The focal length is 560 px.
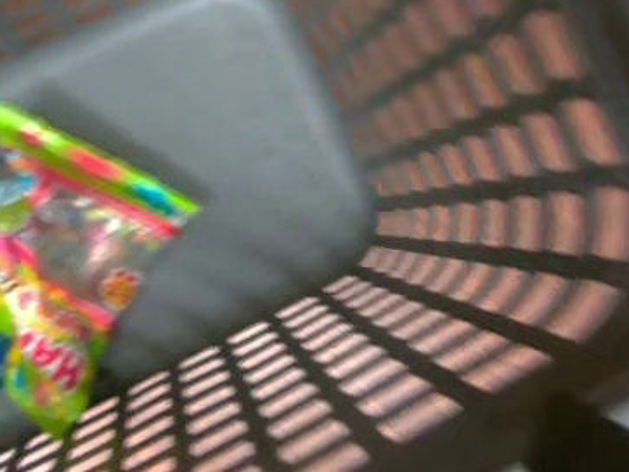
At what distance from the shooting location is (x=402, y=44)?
0.959ft

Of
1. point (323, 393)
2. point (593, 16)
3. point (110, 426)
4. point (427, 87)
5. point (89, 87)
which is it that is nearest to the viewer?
point (593, 16)

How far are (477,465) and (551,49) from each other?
0.484 feet

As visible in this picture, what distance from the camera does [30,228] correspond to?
13.02 inches

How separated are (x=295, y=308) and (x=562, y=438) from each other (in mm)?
299

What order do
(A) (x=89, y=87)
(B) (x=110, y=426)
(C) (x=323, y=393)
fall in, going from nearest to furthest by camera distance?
(C) (x=323, y=393), (B) (x=110, y=426), (A) (x=89, y=87)

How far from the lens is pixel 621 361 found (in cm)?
18.9

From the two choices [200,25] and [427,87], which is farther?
[200,25]

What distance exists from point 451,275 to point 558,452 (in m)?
0.215

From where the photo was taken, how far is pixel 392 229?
0.378m

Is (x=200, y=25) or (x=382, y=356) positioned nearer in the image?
(x=382, y=356)

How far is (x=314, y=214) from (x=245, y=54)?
0.405 ft

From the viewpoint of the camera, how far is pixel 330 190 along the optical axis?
40.7 centimetres

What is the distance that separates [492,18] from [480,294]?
119mm

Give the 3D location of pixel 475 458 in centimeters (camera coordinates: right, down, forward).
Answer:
(4.7, 6.6, 17.5)

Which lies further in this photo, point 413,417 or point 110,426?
point 110,426

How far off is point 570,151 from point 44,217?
0.947ft

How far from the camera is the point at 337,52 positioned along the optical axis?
0.354 metres

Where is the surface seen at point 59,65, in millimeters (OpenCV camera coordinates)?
(-174, -116, 362)

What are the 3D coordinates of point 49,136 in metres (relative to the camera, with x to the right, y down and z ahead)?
(-0.161, -0.061, 0.324)

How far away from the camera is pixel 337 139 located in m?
0.403

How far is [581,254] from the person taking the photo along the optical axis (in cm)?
23.1

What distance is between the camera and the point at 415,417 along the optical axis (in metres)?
0.207
